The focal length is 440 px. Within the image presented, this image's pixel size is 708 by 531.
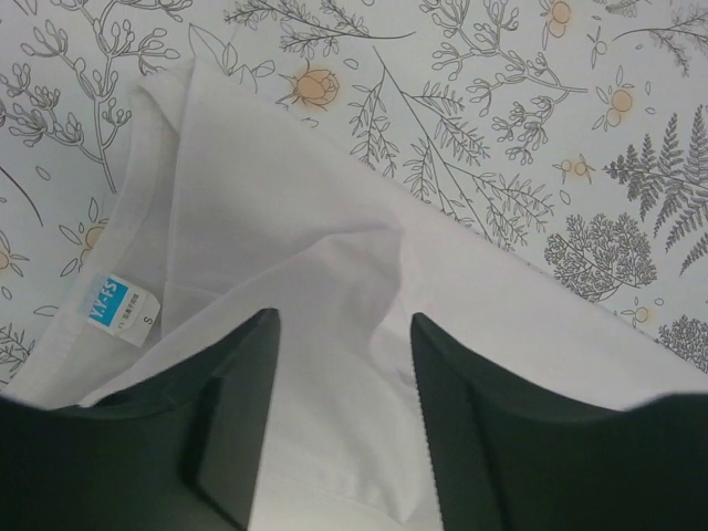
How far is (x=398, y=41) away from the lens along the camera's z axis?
0.205m

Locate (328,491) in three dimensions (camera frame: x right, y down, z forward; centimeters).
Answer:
(-0.9, 11.5, 22.3)

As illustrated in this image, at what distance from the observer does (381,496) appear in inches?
9.05

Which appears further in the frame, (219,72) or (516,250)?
(516,250)

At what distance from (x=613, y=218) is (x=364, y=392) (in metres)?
0.168

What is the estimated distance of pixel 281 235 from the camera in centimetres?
20.4

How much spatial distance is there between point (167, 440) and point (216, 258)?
0.469ft

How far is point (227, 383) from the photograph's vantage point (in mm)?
94

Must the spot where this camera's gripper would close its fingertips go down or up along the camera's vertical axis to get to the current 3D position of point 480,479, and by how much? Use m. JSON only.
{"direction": "down", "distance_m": 0.019}

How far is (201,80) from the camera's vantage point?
0.190 meters

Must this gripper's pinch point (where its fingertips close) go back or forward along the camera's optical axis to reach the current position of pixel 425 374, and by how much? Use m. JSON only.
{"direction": "back", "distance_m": 0.023}

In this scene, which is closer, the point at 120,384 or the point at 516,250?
the point at 120,384

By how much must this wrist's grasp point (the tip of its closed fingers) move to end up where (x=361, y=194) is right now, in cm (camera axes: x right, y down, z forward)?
(0.9, -5.4, 6.0)

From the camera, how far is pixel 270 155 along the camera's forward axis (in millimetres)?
199

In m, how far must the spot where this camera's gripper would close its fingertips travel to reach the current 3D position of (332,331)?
0.066

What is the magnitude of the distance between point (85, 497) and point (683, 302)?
31.0 cm

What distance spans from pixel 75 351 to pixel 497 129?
0.227 meters

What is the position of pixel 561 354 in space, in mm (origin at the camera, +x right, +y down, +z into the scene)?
(122, 48, 243)

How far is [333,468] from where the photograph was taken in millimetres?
223

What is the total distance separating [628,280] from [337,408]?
180 mm

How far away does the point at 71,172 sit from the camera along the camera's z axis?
184 millimetres

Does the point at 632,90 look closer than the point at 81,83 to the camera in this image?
No

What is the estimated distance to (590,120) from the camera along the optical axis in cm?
22.9

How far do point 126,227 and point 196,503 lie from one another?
146 mm

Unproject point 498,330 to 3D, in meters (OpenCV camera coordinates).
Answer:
(0.082, 0.033, 0.233)
